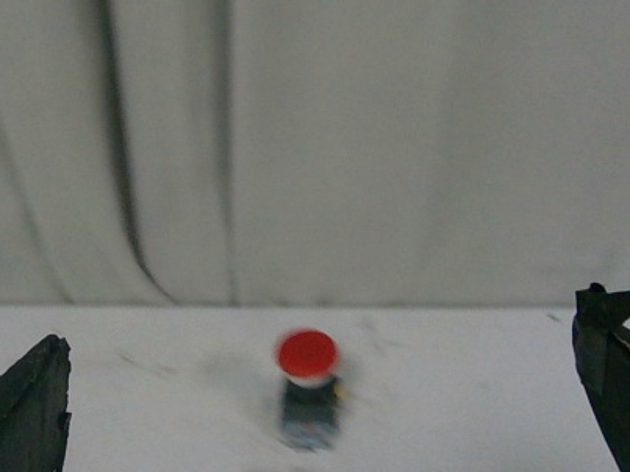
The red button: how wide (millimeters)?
37 mm.
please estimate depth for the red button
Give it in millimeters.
371 mm.
